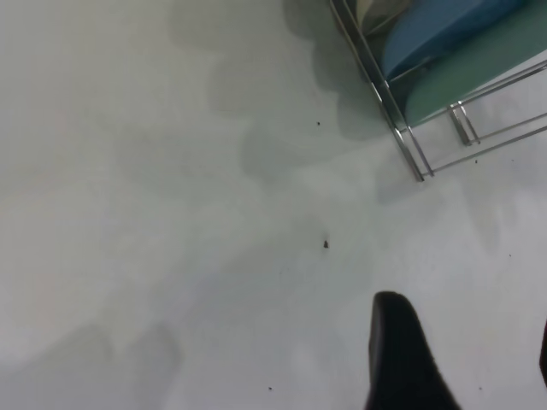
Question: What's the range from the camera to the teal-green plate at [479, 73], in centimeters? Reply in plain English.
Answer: The scene depth at the teal-green plate at [479, 73] is 27.6 centimetres.

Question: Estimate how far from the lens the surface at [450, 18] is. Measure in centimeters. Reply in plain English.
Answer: The camera is separated from the surface at [450, 18] by 26.2 centimetres.

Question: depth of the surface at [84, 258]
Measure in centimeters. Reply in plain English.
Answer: By my estimate, the surface at [84, 258] is 21.9 centimetres from the camera.

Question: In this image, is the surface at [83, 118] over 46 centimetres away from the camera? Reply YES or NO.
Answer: NO

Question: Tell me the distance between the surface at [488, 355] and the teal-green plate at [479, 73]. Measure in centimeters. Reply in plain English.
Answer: The surface at [488, 355] and the teal-green plate at [479, 73] are 21.8 centimetres apart.

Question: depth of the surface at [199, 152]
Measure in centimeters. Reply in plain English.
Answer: The range from the camera to the surface at [199, 152] is 26.7 centimetres.

